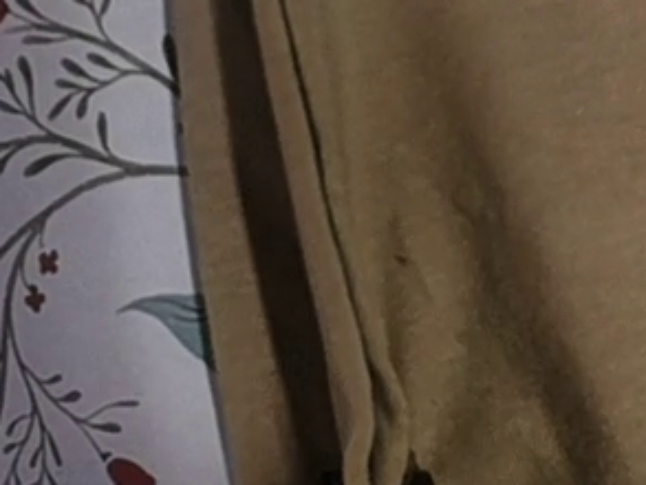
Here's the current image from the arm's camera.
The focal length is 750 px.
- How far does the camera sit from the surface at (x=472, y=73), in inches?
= 3.9
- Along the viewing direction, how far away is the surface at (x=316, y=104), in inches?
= 3.9
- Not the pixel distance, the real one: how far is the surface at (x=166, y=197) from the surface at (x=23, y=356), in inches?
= 1.5
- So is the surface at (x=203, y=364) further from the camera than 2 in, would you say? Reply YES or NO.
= YES
